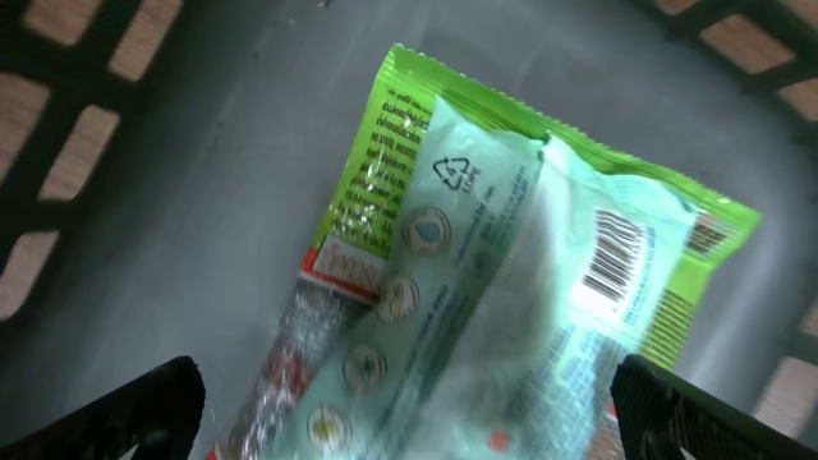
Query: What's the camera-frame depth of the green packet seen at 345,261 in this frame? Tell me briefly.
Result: The depth is 4.9 in.
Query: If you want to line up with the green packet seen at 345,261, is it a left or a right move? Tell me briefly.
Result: The answer is left.
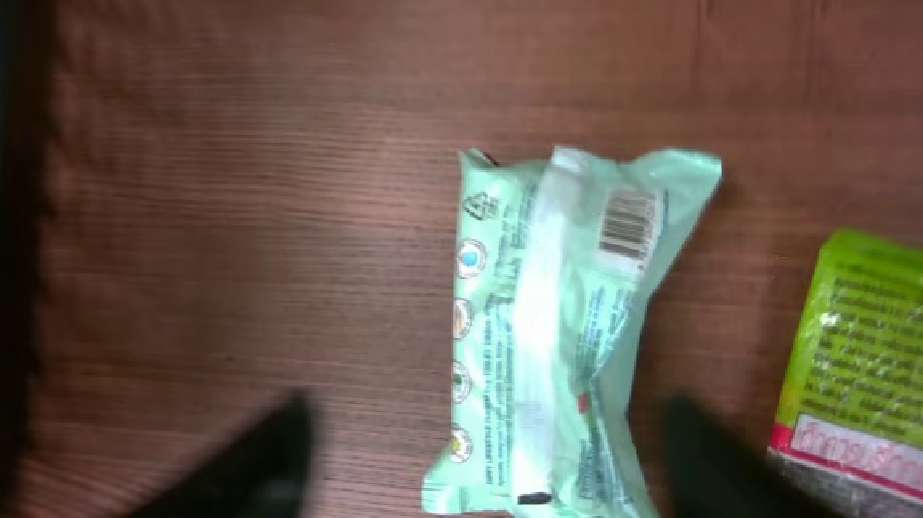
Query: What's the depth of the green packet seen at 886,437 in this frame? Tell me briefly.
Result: The depth is 6.0 in.
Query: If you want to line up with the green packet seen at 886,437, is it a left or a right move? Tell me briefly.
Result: The answer is right.
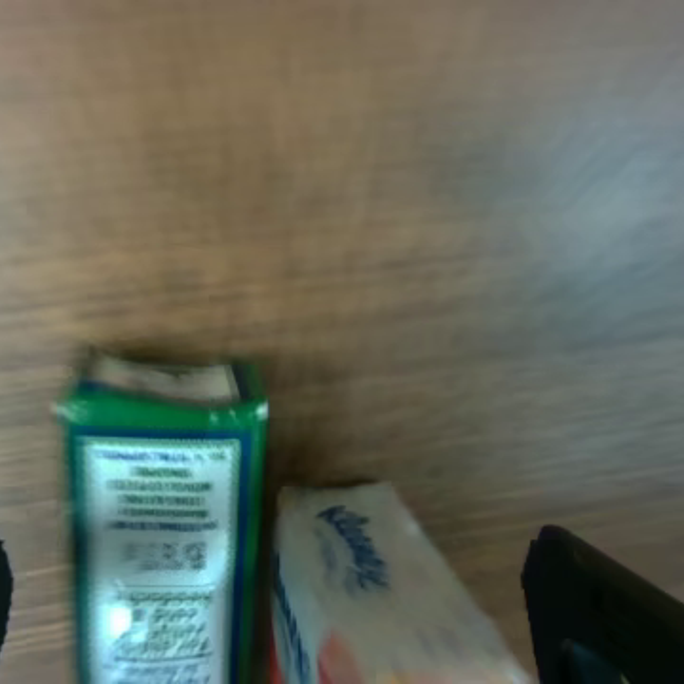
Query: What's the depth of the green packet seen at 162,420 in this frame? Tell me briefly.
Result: The depth is 3.6 in.
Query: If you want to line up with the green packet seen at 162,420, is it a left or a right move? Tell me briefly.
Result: The answer is left.
